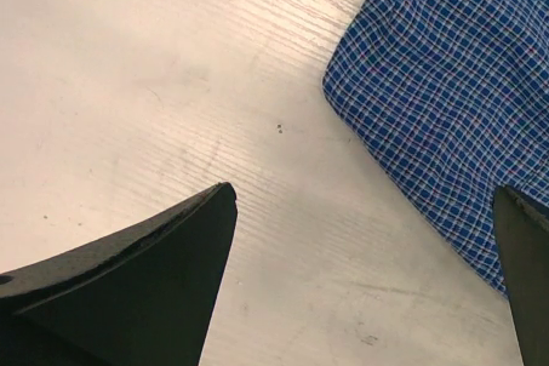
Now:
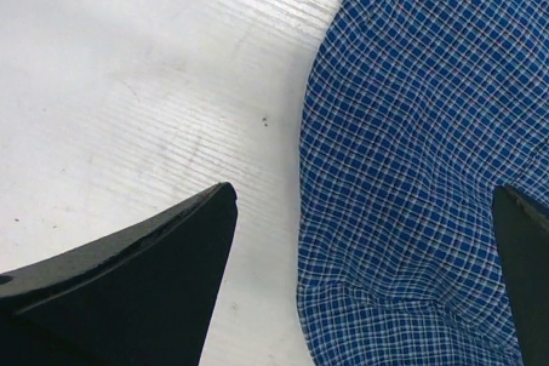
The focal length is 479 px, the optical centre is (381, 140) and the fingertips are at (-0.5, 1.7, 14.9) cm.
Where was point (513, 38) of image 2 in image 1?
[526, 44]
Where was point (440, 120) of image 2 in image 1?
[460, 119]
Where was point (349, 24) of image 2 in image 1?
[368, 27]
